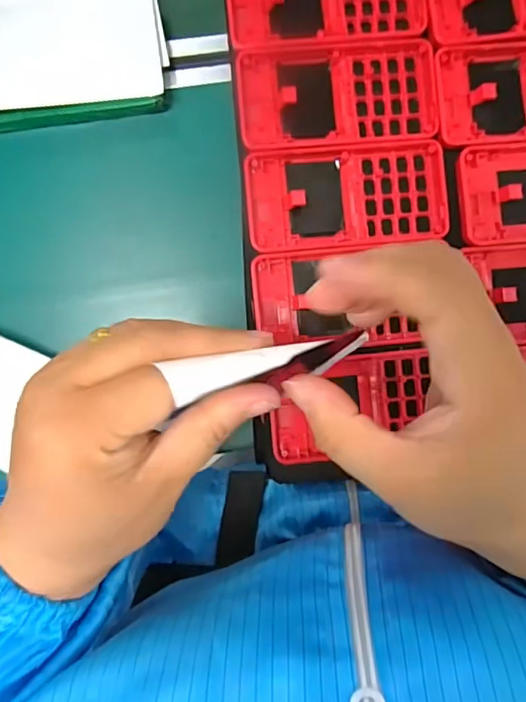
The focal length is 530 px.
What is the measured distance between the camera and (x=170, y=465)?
192mm

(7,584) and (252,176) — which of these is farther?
(252,176)

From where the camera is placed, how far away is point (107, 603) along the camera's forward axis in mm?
226

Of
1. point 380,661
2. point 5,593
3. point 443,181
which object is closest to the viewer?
point 380,661

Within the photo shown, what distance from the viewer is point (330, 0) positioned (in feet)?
1.065

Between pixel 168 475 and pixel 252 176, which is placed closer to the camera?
pixel 168 475

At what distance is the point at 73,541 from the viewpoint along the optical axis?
19.1cm

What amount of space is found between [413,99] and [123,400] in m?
0.272

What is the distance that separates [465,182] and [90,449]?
270mm

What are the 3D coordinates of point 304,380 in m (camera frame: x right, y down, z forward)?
(0.015, 0.010, 0.193)

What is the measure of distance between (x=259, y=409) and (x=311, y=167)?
0.199m

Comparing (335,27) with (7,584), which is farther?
(335,27)

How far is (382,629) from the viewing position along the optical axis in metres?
0.190

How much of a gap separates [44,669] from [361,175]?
298 millimetres

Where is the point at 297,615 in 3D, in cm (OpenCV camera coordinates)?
(1.3, 9.7, 19.9)

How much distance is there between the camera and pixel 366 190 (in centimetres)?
33.0

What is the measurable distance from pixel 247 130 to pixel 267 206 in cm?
4.7

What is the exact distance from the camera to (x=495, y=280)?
334mm

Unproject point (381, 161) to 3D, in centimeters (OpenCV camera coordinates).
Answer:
(7.6, -12.1, 32.7)

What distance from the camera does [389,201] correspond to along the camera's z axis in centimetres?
32.9

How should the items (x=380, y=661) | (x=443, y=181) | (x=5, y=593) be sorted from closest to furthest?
(x=380, y=661) → (x=5, y=593) → (x=443, y=181)

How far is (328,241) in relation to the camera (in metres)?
0.326

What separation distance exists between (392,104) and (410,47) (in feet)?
0.120
